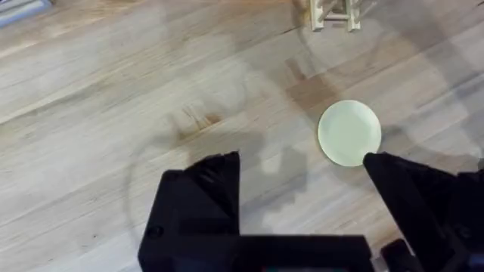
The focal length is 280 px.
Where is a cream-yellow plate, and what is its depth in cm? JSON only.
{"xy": [349, 125], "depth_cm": 47.7}
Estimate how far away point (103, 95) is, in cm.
43.2
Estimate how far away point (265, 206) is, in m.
0.453
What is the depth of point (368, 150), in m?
0.477
